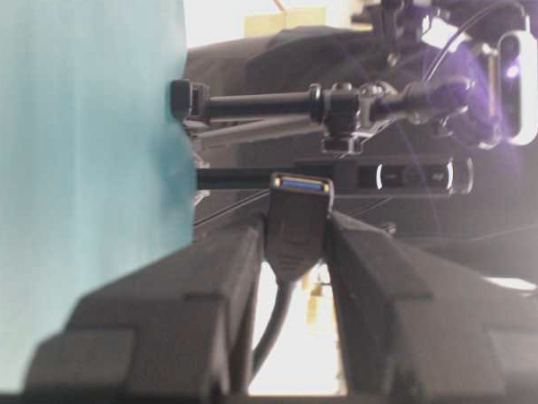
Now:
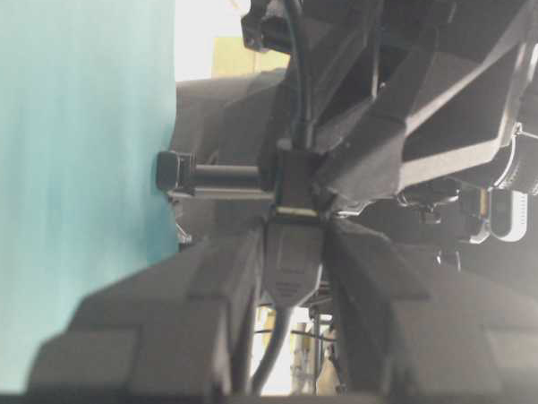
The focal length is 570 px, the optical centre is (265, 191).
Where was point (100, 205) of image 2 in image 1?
[116, 127]
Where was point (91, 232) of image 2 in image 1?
[108, 152]
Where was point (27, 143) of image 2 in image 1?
[39, 55]
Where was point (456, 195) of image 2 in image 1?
[466, 104]
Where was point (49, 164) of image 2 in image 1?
[62, 78]
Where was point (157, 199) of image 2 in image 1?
[174, 129]
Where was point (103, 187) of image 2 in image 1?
[117, 109]
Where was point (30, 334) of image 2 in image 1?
[53, 240]
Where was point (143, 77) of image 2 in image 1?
[153, 6]
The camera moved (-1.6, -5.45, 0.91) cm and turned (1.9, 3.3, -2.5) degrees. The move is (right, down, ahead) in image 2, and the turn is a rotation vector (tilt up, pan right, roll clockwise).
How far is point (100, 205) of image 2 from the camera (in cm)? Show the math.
In image 1: (116, 127)
Lens distortion: small
Without the rotation = (116, 127) rotated by (-1.9, -3.3, 2.5) degrees = (84, 138)
Parallax in y = 138 - 205 = -67 px
Pixels from centre = 138 - 191 = -53 px
Depth = (focal length × move down - pixels from centre × move ahead) / parallax = (570 × (-5.45) - (-53) × 0.91) / (-67) = (-3106.5 - (-48.23)) / (-67) = -3058.27 / (-67) = 45.6 cm
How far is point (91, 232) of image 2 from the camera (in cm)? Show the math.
In image 1: (108, 152)
Lens distortion: small
Without the rotation = (108, 152) rotated by (-1.9, -3.3, 2.5) degrees = (74, 163)
Parallax in y = 163 - 232 = -69 px
Pixels from centre = 163 - 191 = -28 px
Depth = (focal length × move down - pixels from centre × move ahead) / parallax = (570 × (-5.45) - (-28) × 0.91) / (-69) = (-3106.5 - (-25.48)) / (-69) = -3081.02 / (-69) = 44.7 cm
